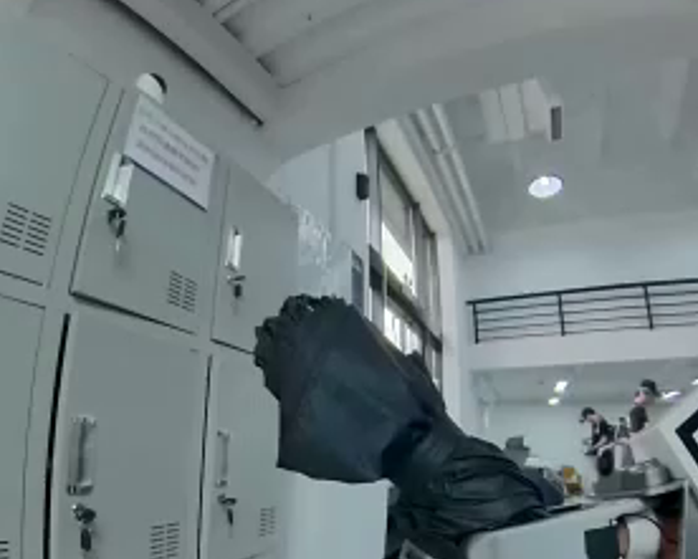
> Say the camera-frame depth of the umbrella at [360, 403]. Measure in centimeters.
23.3
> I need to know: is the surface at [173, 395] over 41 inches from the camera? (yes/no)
No
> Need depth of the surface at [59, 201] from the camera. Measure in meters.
0.504
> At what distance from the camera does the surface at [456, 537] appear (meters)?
0.183
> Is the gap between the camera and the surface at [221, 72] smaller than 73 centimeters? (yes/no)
No
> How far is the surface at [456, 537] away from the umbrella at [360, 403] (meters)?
0.100
